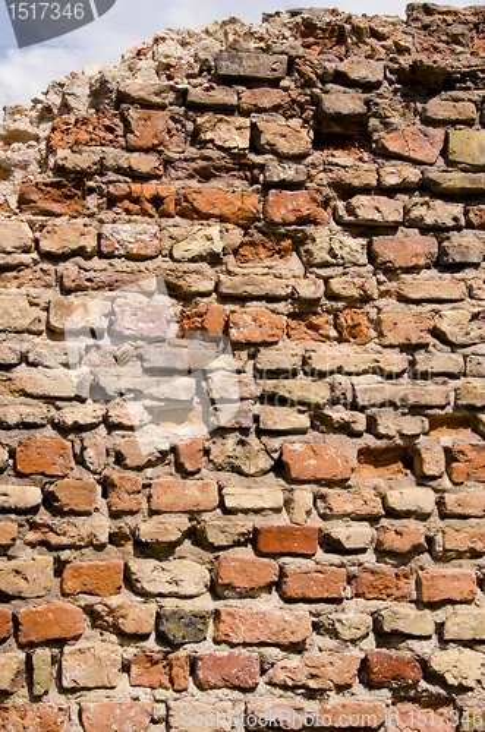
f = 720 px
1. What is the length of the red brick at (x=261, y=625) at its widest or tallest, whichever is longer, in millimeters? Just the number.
269
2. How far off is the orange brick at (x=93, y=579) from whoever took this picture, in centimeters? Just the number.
200.2
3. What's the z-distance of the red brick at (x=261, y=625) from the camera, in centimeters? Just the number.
201.2
